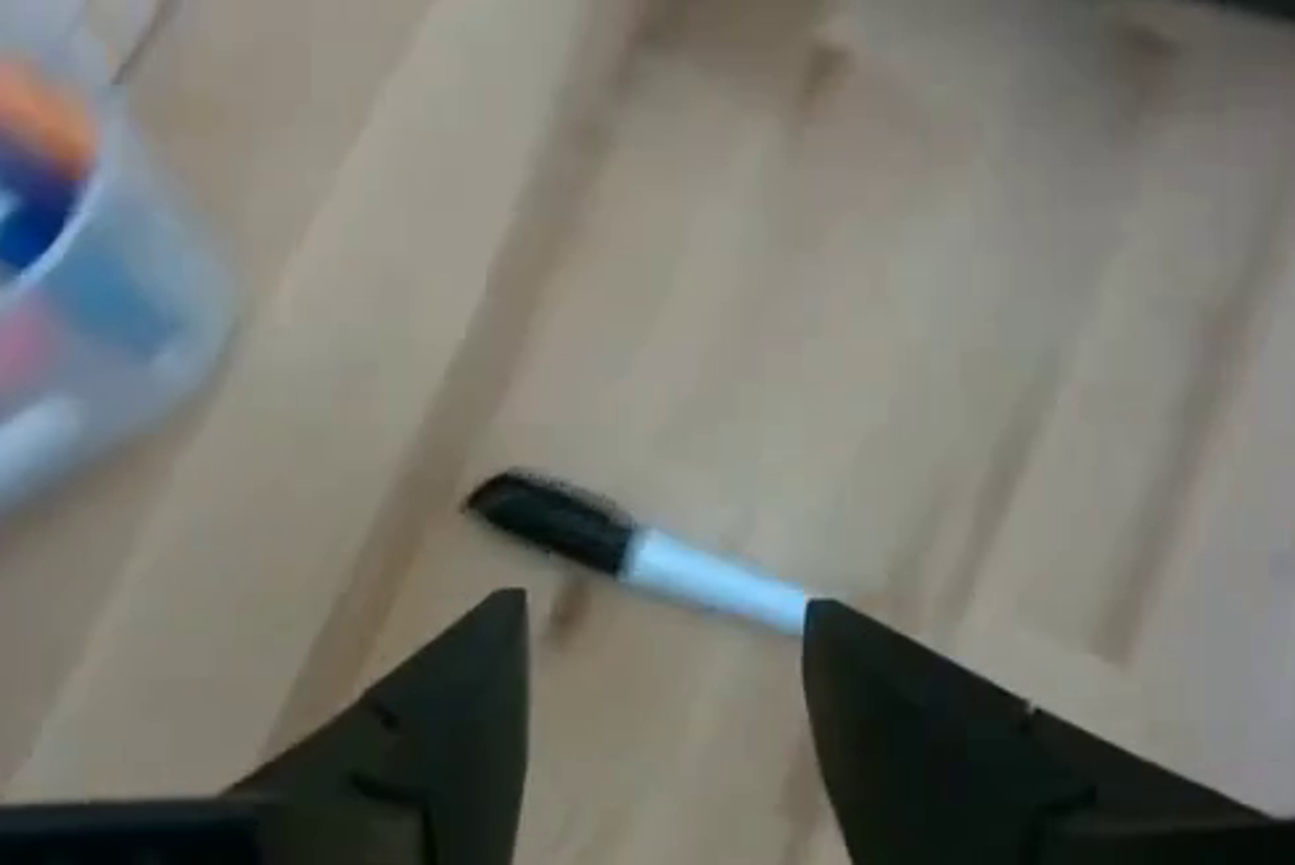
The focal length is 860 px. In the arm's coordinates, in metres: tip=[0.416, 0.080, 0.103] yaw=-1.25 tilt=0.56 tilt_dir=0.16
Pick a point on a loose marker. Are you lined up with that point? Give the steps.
Loose marker: at (635, 551)
Spot straight below the gripper: (610, 644)
Error right in the image: about 0.005 m
Error up in the image: about 0.019 m
Image right, in the arm's axes = (cos(yaw), sin(yaw)) = (cos(-1.25), sin(-1.25)) = (0.315, -0.949)
Image up, in the arm's axes = (-sin(yaw), cos(yaw)) = (0.949, 0.315)
Move = error right * image right + error up * image up = 0.005 * (0.315, -0.949) + 0.019 * (0.949, 0.315) = (0.020, 0.001) m
Target = tip + move = (0.416, 0.080) + (0.020, 0.001) = (0.436, 0.081) m
Distance to move = sqrt(0.020^2 + 0.001^2) = 0.02002 m
Lined up (within 0.02 m)? 0.02002 >= 0.02, so no
